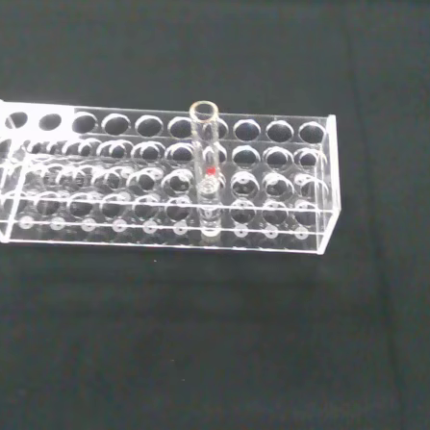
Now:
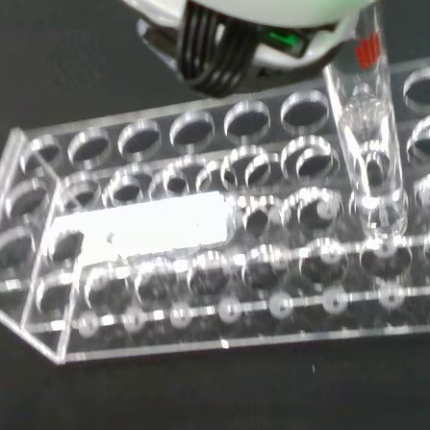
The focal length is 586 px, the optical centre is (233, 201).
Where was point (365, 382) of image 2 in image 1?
[188, 272]
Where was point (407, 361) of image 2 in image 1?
[212, 263]
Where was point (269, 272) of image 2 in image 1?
[148, 210]
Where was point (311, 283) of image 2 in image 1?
[169, 218]
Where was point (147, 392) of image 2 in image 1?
[63, 265]
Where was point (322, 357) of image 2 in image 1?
[168, 257]
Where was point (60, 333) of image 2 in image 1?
[7, 224]
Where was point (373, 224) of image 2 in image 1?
[206, 194]
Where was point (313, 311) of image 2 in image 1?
[167, 232]
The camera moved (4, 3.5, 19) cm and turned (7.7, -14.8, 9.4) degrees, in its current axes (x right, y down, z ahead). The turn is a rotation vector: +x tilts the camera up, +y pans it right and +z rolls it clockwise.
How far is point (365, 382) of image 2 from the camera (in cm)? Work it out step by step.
In image 1: (188, 272)
Lens distortion: small
Without the rotation = (188, 272) rotated by (-7.7, 14.8, -9.4) degrees = (361, 350)
Parallax in y = 350 - 382 = -32 px
Pixels from centre = 350 - 201 = 149 px
Depth = (focal length * move down - pixels from centre * move ahead) / parallax = (586 * 3.5 - 149 * 19) / (-32) = (2051 - 2831) / (-32) = -780 / (-32) = 24.4 cm
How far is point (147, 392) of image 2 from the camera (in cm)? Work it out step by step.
In image 1: (63, 265)
Lens distortion: small
Without the rotation = (63, 265) rotated by (-7.7, 14.8, -9.4) degrees = (235, 357)
Parallax in x = 235 - 147 = 88 px
Pixels from centre = 235 - 233 = 2 px
Depth = (focal length * move right - pixels from centre * move ahead) / parallax = (586 * 4 - 2 * 19) / 88 = (2344 - 38) / 88 = 2306 / 88 = 26.2 cm
